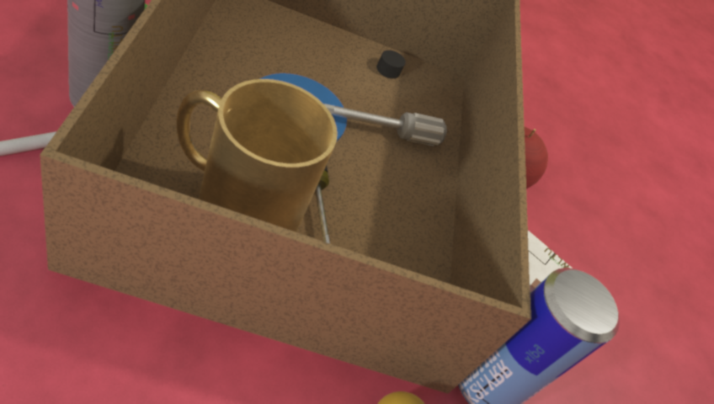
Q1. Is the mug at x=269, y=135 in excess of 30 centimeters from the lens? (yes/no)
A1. Yes

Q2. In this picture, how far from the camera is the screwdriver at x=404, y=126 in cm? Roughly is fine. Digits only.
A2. 62

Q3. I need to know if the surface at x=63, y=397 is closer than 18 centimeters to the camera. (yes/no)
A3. No

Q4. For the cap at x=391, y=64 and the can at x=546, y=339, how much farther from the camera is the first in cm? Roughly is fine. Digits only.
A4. 28

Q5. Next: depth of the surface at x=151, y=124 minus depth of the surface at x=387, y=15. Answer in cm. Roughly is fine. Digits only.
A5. -16

